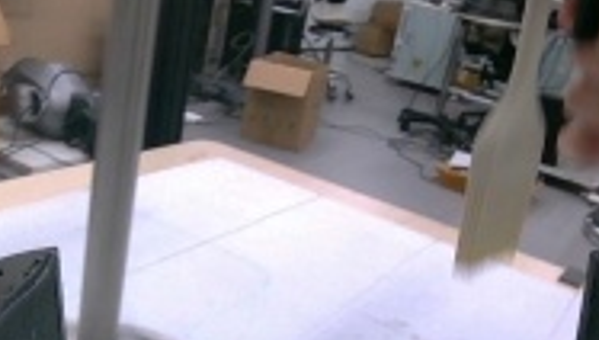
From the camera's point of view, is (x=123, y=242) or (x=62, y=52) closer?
(x=123, y=242)

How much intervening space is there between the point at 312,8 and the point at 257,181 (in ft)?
11.099

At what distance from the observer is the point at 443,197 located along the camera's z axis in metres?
2.827

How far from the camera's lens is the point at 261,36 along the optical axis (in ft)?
11.537

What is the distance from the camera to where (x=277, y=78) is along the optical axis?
292.7 cm

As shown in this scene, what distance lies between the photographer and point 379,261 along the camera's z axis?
57.0 centimetres

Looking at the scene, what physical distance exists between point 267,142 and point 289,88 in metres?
0.258

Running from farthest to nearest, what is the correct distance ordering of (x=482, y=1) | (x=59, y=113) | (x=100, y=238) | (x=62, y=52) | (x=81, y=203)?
(x=482, y=1), (x=62, y=52), (x=59, y=113), (x=81, y=203), (x=100, y=238)

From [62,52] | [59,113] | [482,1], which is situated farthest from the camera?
[482,1]

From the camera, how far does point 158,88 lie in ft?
4.783

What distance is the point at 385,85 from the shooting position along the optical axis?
4529 mm

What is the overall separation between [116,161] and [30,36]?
265.4 centimetres

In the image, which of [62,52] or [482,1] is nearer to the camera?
[62,52]

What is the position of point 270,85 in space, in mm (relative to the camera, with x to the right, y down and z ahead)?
(-124, -343, 2922)

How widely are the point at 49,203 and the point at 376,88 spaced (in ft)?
13.181

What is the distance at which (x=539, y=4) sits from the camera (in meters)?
0.224

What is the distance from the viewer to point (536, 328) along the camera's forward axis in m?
0.509

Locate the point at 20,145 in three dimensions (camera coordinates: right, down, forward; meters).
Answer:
(-0.934, -0.081, 2.285)

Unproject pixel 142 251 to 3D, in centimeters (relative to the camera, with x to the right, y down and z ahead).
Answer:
(-11.5, 6.0, 49.7)

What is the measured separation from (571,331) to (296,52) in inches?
132.17

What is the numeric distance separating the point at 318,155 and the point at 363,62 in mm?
1818

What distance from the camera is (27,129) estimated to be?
2.397 m
